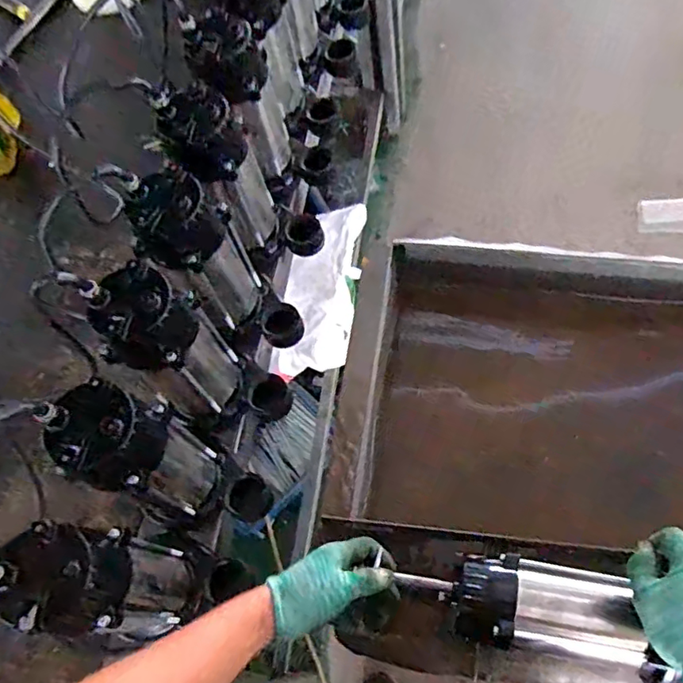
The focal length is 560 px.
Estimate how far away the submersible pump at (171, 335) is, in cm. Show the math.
Edge pixels: (77, 275), (267, 420)
Actual span: about 28.0 cm
Span in the image = sqrt((267 - 77)^2 + (420 - 275)^2) = 239 px
Distance from the camera = focal length * actual span / span in the image = 560 * 28.0 / 239 = 65.6 cm
